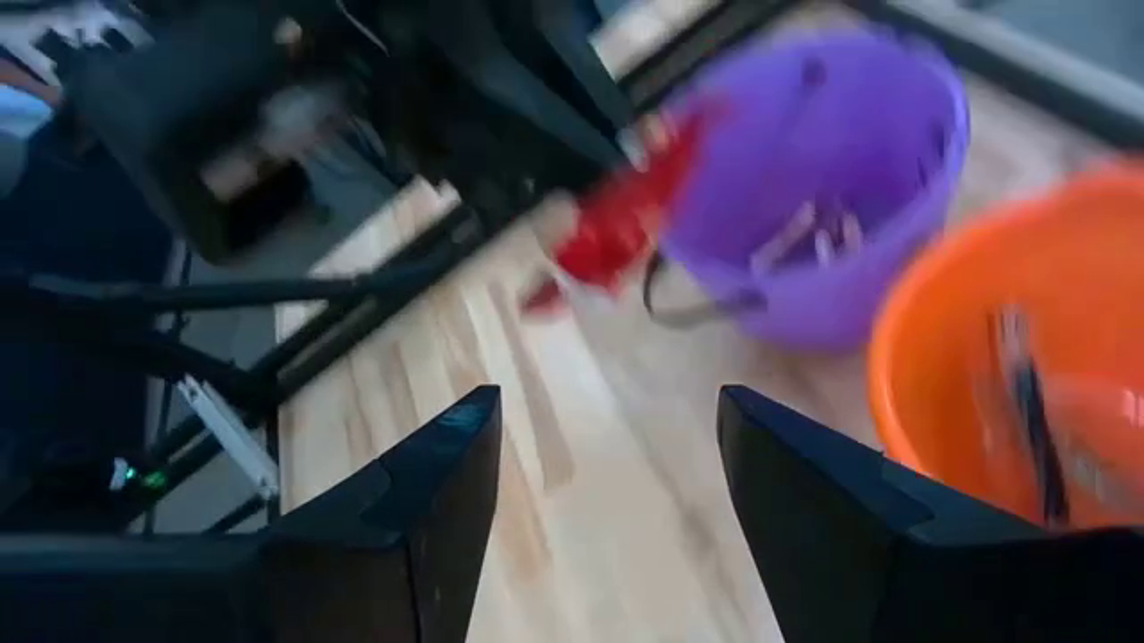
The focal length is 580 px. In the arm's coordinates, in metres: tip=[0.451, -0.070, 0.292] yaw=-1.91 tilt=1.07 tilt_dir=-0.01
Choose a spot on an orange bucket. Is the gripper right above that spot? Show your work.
Orange bucket: at (1046, 258)
Where the gripper would land: (864, 621)
Offset right in the picture ≈ 0.124 m
Offset up in the picture ≈ 0.122 m
Picture right, in the arm's axes = (cos(yaw), sin(yaw)) = (cos(-1.91), sin(-1.91)) = (-0.333, -0.943)
Picture up, in the arm's axes = (-sin(yaw), cos(yaw)) = (0.943, -0.333)
Move = offset right * picture right + offset up * picture up = 0.124 * (-0.333, -0.943) + 0.122 * (0.943, -0.333) = (0.074, -0.158) m
Goal = tip + move = (0.451, -0.070) + (0.074, -0.158) = (0.525, -0.228) m
Length of the move = sqrt(0.074^2 + (-0.158)^2) = 0.174 m
Lined up (within 0.02 m)? 0.174 >= 0.02, so no
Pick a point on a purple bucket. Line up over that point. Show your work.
Purple bucket: at (841, 133)
Where the gripper would land: (864, 621)
Offset right in the picture ≈ 0.073 m (as if seen from straight overhead; perspective puts the point's pixel left of the landing spot)
Offset up in the picture ≈ 0.278 m
Picture right, in the arm's axes = (cos(yaw), sin(yaw)) = (cos(-1.91), sin(-1.91)) = (-0.333, -0.943)
Picture up, in the arm's axes = (-sin(yaw), cos(yaw)) = (0.943, -0.333)
Move = offset right * picture right + offset up * picture up = 0.073 * (-0.333, -0.943) + 0.278 * (0.943, -0.333) = (0.238, -0.161) m
Goal = tip + move = (0.451, -0.070) + (0.238, -0.161) = (0.689, -0.231) m
Length of the move = sqrt(0.238^2 + (-0.161)^2) = 0.287 m
Already lined up (within 0.02 m)? 0.287 >= 0.02, so no
